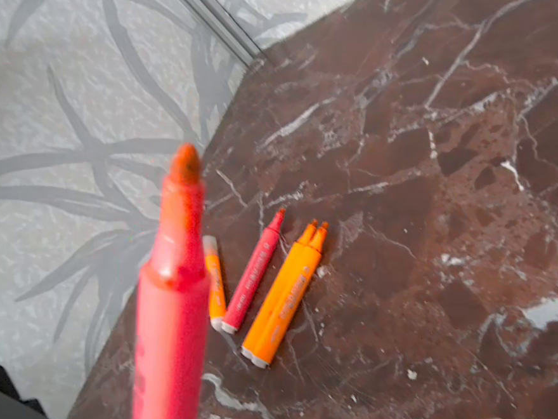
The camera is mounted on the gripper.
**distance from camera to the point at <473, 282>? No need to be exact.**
24 cm

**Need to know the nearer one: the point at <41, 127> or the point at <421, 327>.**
the point at <421, 327>

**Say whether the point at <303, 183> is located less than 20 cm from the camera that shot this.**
no

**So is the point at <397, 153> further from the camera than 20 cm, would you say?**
yes

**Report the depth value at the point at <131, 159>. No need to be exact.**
70 cm

